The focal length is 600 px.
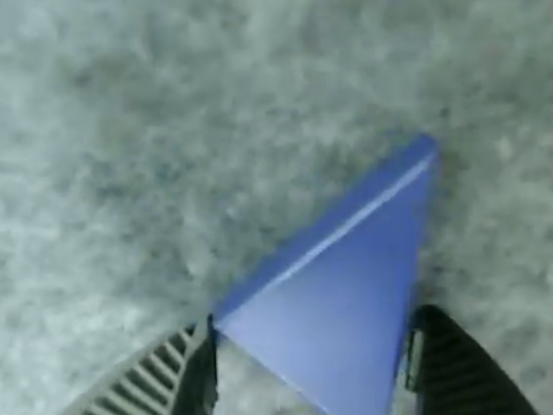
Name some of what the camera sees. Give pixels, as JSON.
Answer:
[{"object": "dark blue triangle", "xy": [340, 311]}]

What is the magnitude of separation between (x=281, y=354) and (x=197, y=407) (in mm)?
24

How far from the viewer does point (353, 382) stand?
0.125 meters

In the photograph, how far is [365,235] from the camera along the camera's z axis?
0.108 m

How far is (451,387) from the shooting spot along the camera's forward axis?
98mm

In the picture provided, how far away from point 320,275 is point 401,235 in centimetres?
1.6

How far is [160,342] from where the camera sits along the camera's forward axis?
0.107m

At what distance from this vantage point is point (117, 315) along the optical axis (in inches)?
5.08

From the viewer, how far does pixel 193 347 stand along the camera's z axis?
0.351ft

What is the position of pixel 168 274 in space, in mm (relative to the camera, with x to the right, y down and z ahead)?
(-22, 14, 124)

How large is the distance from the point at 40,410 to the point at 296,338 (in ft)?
0.227

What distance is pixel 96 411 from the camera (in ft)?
0.298

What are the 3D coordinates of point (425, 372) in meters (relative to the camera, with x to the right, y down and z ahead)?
(0.025, 0.028, 0.101)

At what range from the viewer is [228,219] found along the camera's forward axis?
4.64 inches
